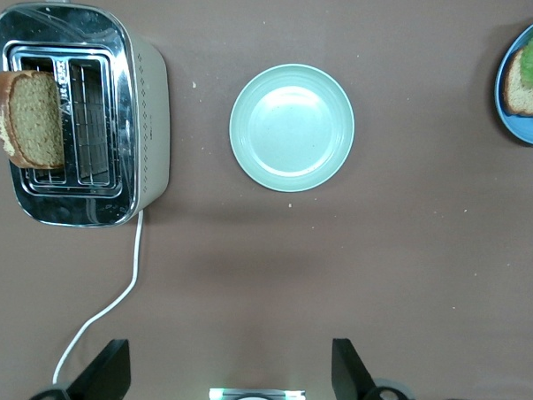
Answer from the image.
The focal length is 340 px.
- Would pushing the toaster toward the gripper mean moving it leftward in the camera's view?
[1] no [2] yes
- [1]
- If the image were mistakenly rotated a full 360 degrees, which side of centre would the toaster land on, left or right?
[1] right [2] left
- [2]
